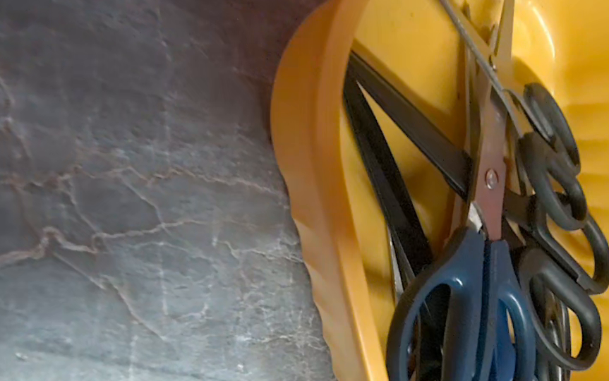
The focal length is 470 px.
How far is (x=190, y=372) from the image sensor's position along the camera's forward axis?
0.169m

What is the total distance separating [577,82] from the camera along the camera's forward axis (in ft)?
0.678

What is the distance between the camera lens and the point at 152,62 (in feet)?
0.509

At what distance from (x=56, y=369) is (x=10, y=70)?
8.0cm

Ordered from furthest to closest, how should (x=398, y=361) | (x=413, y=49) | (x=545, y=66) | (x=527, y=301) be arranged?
(x=545, y=66) → (x=413, y=49) → (x=527, y=301) → (x=398, y=361)

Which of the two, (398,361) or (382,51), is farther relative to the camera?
(382,51)

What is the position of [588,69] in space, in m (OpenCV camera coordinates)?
(0.125, -0.050, 0.201)

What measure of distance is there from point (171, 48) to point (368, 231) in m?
0.089

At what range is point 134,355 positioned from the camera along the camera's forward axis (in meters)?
0.161

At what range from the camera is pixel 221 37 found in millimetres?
162

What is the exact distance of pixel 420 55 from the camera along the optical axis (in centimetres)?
18.6

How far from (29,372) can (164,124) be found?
0.080 m

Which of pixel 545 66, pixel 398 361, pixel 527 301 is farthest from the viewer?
pixel 545 66

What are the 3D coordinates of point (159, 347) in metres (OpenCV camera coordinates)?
(-0.047, 0.050, 0.164)

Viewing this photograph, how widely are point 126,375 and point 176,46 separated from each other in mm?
98

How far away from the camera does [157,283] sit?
6.36 inches

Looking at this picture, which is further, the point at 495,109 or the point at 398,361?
the point at 495,109

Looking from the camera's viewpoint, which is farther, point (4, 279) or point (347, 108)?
point (347, 108)

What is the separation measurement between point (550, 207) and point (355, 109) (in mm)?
86

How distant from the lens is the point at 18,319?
0.486 ft

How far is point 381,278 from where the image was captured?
19.2 centimetres

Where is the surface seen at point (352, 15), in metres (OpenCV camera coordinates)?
(0.011, -0.033, 0.105)

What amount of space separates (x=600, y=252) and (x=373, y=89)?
136mm
